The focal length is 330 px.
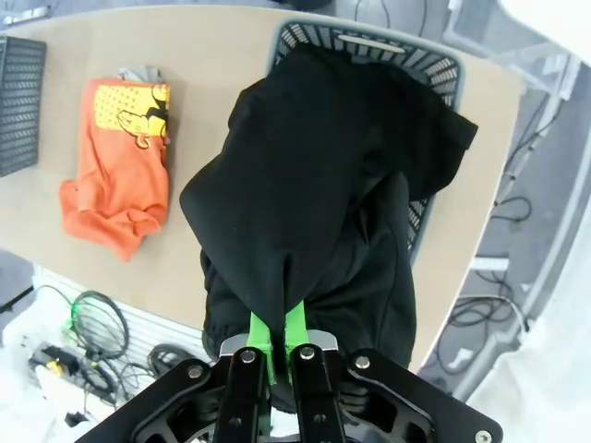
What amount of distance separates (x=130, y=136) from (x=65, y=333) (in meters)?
0.783

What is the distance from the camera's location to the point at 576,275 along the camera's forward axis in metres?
1.180

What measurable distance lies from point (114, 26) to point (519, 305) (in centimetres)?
197.3

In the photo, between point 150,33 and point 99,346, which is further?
point 99,346

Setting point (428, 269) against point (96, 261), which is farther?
point (96, 261)

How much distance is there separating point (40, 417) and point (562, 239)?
2.505m

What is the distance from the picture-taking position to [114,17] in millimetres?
463

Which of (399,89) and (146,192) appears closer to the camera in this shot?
(399,89)

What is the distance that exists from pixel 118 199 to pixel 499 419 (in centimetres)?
188.9

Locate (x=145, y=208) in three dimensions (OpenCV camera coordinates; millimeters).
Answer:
(-251, -37, 524)

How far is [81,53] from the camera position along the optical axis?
49.2 cm

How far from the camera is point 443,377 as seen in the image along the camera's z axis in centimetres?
168.8

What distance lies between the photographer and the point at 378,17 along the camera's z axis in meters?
1.148

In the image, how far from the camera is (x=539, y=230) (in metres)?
1.334

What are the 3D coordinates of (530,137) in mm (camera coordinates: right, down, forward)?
(1050, -417, 1206)

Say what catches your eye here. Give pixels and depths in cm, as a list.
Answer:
- grey shirt (139, 73): 45.6 cm

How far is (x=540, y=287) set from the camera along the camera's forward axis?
4.573 ft

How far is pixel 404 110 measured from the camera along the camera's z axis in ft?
1.174
